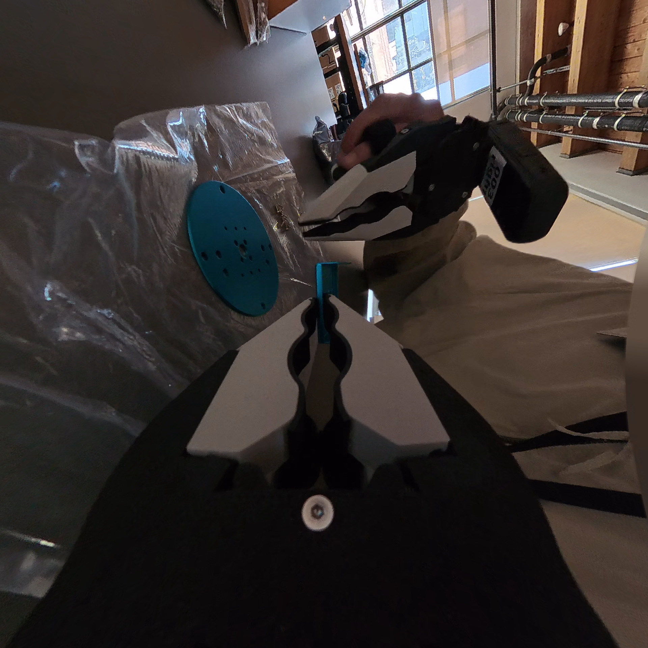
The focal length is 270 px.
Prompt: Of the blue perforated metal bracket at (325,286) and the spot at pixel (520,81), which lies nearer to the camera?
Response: the blue perforated metal bracket at (325,286)

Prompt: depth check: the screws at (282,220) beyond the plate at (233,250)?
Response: yes

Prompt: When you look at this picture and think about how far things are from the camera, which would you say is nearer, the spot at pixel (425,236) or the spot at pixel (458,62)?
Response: the spot at pixel (425,236)

